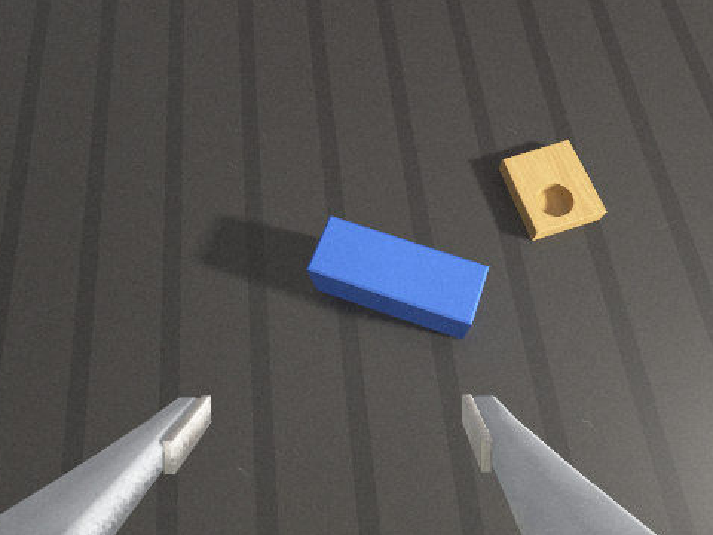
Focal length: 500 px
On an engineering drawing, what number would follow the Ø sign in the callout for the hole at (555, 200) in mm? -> 25
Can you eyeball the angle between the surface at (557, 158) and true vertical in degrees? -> 90
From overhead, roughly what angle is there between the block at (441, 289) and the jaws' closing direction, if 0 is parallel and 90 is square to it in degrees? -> 20
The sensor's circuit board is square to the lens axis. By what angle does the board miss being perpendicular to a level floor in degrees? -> 70
